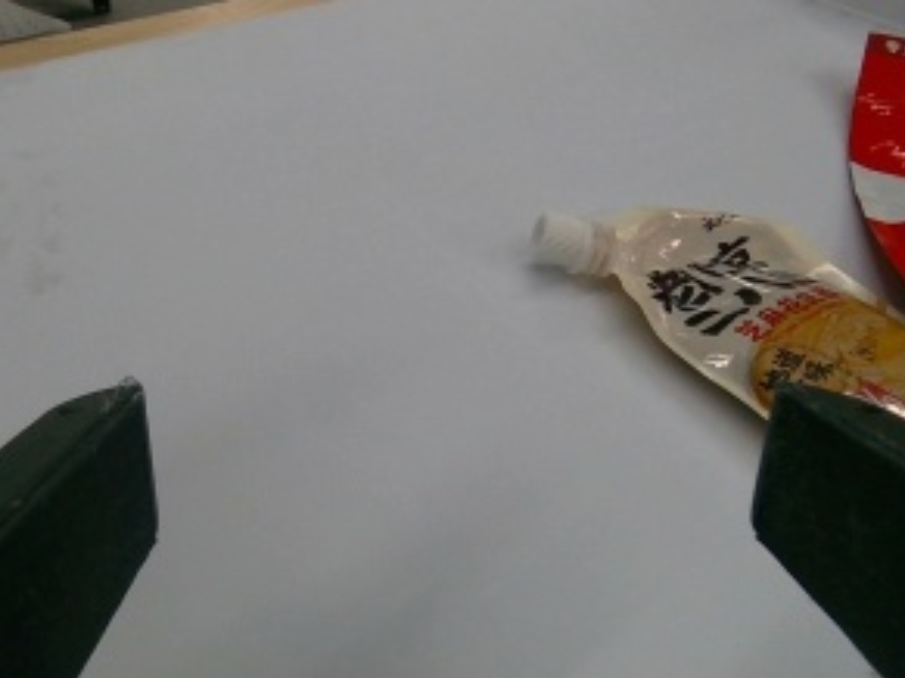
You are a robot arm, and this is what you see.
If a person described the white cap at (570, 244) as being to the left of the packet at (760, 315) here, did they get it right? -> Yes
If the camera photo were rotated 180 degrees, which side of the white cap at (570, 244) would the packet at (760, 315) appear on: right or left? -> Left
